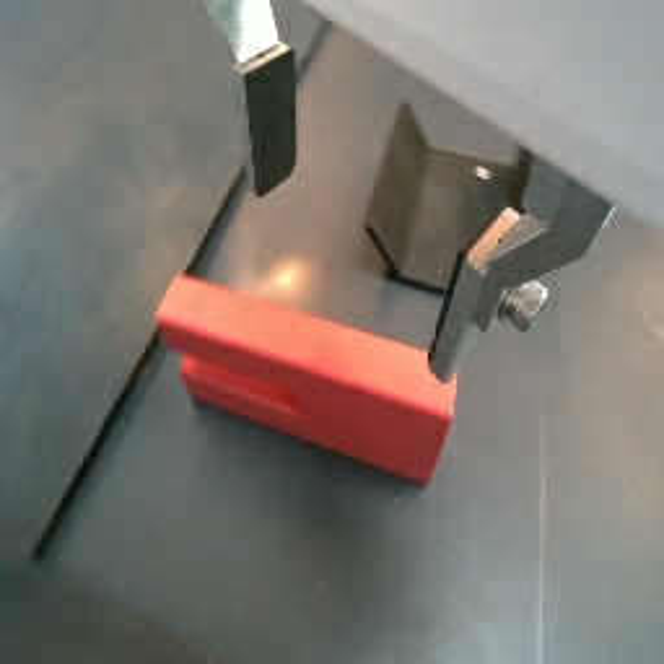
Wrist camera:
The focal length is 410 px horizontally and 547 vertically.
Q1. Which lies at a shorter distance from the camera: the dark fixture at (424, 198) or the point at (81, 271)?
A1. The point at (81, 271)

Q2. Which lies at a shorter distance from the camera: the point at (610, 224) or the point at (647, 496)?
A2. The point at (647, 496)

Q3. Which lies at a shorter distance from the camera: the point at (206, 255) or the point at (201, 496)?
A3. The point at (201, 496)

